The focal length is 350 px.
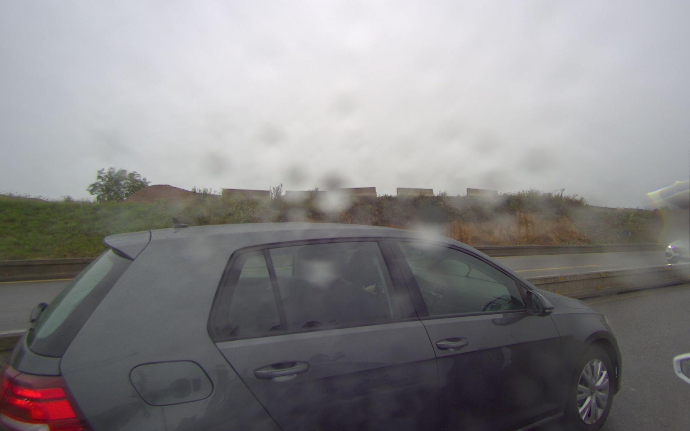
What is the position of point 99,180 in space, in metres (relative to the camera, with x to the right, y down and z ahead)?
(-39.67, -5.77, 56.49)

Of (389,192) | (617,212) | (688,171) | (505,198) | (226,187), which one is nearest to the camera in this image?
(688,171)

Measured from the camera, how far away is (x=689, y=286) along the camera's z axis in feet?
29.2

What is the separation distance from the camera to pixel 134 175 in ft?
194

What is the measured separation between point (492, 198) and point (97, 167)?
5951 centimetres

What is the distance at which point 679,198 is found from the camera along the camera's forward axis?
9.17m

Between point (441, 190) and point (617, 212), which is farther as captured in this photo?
point (617, 212)

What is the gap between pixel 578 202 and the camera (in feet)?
114

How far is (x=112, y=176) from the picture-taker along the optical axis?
189 feet

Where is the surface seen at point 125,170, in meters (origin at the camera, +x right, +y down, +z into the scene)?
(-37.06, -7.65, 59.02)

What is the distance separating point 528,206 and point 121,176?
60.1 metres

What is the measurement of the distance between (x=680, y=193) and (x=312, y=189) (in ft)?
69.0

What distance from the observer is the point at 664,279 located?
9092mm

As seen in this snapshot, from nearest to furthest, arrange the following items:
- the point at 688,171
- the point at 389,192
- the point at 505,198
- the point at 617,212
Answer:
the point at 688,171 < the point at 389,192 < the point at 505,198 < the point at 617,212

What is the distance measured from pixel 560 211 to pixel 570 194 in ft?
14.4

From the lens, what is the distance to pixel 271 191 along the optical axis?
77.3 ft

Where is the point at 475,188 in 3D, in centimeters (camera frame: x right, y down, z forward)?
(1194, -265, 3312)

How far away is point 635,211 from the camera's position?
40.1 metres

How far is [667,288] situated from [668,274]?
0.88 metres

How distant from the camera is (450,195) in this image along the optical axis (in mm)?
30238

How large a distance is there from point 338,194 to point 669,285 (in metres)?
21.2

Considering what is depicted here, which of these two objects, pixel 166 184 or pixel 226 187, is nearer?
pixel 226 187

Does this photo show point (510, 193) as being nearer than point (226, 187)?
No
